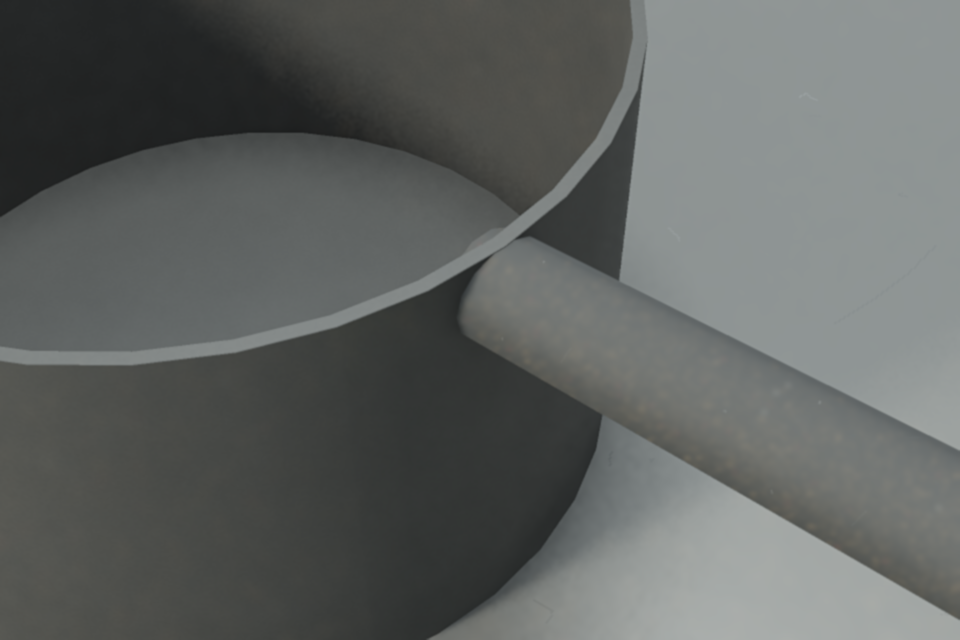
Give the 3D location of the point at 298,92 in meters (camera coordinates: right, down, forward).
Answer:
(-0.054, -0.068, 0.457)

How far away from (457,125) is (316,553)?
0.172 m

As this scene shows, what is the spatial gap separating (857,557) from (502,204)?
0.771 ft

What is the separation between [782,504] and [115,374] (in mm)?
111

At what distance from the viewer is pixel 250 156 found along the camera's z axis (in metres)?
0.461

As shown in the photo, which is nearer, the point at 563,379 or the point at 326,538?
the point at 563,379

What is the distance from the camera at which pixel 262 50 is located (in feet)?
1.465

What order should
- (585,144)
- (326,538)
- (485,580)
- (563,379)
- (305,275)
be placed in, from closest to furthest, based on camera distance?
(563,379)
(326,538)
(485,580)
(585,144)
(305,275)

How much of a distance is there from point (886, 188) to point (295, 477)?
0.782 feet

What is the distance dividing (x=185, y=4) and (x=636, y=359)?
0.771 ft

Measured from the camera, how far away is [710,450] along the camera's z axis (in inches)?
9.41

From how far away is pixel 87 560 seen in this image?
30.0 centimetres

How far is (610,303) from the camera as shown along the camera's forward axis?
25.7cm

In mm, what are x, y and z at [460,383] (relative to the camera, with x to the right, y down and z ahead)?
(-4, 12, 291)

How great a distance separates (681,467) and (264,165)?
0.525 feet

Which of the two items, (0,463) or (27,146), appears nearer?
(0,463)

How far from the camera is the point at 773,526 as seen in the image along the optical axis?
37.1cm

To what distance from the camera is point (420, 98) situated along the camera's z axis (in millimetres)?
443

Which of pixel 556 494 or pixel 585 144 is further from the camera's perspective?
pixel 585 144

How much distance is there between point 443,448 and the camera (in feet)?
0.991

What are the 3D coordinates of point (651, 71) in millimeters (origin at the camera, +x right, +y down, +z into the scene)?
(55, -80, 494)

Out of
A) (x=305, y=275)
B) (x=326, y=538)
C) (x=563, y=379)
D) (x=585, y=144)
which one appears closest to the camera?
(x=563, y=379)

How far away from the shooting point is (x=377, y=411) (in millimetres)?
282
